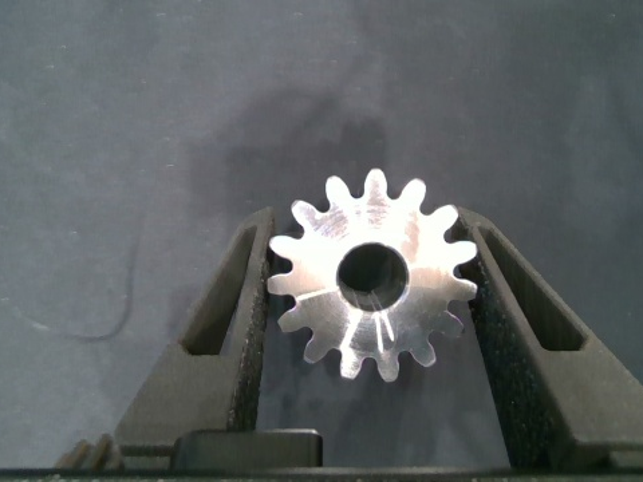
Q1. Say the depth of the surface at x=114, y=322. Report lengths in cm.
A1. 14.4 cm

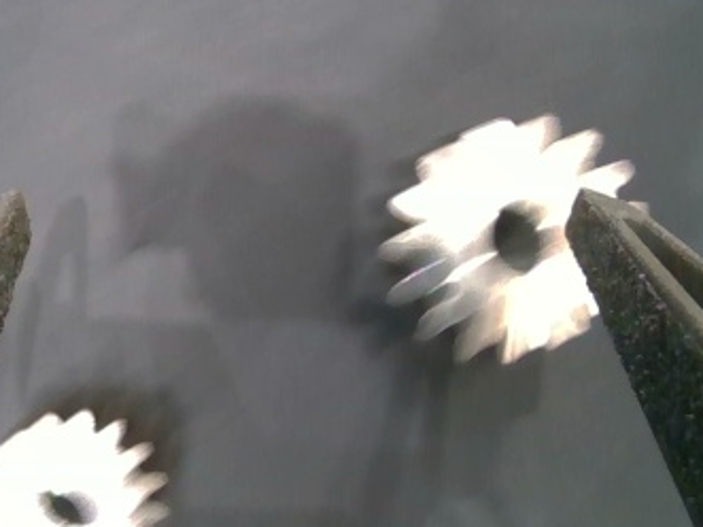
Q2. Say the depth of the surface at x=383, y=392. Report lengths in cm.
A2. 18.1 cm

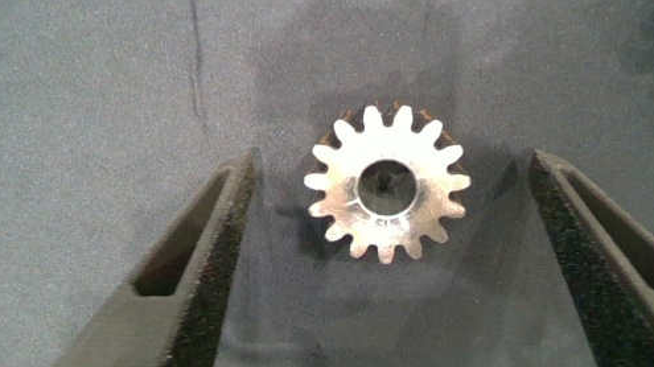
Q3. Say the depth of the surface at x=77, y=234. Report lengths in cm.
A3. 14.6 cm

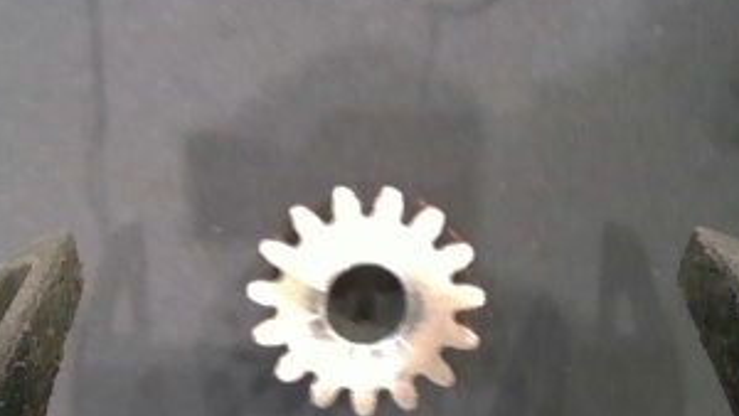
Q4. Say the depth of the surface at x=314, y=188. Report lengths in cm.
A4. 16.2 cm

